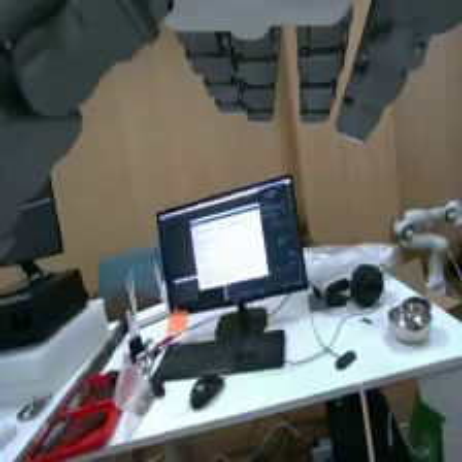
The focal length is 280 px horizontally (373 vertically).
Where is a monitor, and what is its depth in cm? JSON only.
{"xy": [232, 248], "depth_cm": 108.2}
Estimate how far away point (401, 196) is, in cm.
277.5
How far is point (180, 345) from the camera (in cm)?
107.3
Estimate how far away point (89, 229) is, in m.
2.785
